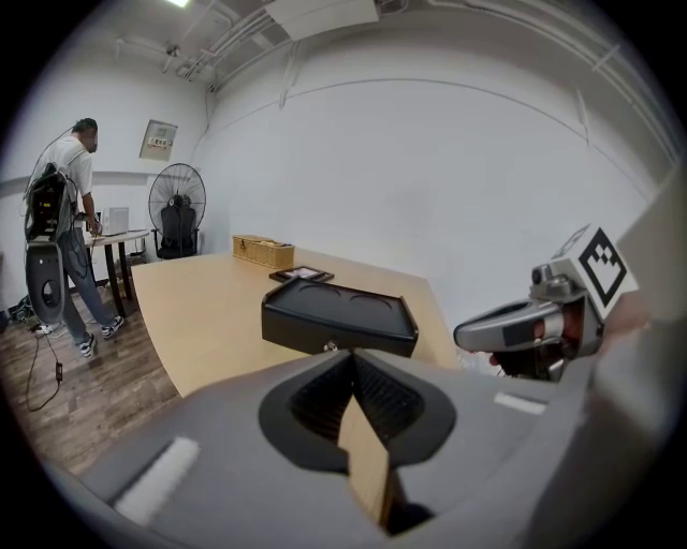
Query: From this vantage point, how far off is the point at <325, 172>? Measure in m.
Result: ~1.008 meters
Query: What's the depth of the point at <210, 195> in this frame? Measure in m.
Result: ~1.578 meters
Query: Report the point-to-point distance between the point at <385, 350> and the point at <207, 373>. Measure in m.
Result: ~0.251 meters
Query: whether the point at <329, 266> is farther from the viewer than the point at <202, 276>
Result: Yes
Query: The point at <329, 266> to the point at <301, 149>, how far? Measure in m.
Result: ~0.983 meters
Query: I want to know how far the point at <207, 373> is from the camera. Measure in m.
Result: ~0.156 meters
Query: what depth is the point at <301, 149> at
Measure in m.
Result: ~1.040 meters
